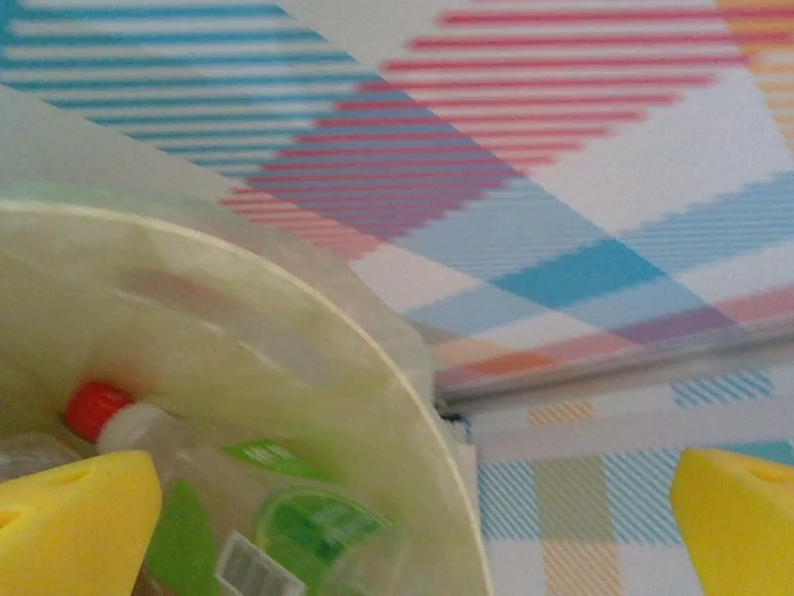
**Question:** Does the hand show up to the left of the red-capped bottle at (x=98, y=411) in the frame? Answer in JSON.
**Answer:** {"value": false}

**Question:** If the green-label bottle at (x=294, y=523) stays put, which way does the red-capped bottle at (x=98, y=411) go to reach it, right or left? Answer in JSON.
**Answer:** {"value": "right"}

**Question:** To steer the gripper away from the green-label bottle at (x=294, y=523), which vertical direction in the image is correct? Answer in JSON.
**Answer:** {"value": "up"}

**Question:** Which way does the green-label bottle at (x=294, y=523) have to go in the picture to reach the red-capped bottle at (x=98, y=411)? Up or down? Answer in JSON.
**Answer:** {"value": "up"}

